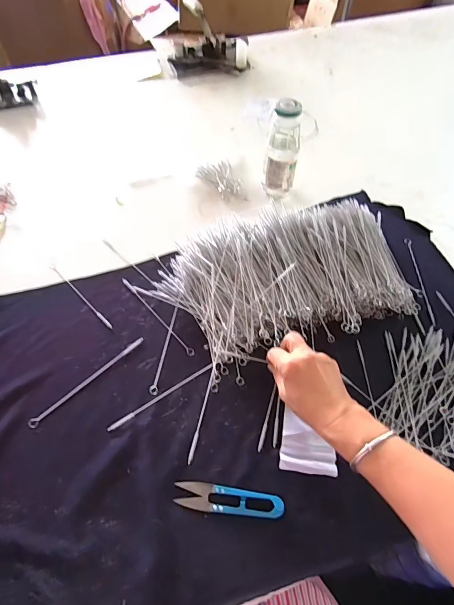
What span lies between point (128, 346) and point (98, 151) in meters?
0.482

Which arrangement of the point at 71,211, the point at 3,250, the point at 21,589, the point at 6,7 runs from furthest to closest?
the point at 6,7
the point at 71,211
the point at 3,250
the point at 21,589

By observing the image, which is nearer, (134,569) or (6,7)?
(134,569)

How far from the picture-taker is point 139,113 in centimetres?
87.0

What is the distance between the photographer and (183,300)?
546 millimetres

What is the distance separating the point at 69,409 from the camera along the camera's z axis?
469 mm

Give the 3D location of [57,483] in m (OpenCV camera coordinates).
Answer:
(-0.188, 0.202, 0.420)

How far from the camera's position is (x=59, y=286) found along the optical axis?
1.871 ft

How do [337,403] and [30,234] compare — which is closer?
[337,403]

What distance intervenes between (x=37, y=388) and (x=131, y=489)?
180 mm

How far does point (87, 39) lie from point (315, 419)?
1.891 metres

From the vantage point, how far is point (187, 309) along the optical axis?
0.540 meters

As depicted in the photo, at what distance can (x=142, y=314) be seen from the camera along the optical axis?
0.546 metres

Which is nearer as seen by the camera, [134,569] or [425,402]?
[134,569]

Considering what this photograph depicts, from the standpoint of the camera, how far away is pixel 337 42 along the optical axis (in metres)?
1.049

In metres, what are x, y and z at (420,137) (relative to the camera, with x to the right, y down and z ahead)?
(0.438, -0.373, 0.851)

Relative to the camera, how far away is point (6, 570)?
37.7 centimetres

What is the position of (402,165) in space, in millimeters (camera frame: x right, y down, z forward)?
(354, -276, 760)

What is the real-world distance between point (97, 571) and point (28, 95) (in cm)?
91.1

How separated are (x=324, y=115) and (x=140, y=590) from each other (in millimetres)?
904

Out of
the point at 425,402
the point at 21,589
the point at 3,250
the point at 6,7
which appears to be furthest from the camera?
the point at 6,7

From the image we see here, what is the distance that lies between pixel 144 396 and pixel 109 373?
0.060 meters

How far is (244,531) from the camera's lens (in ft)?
1.306
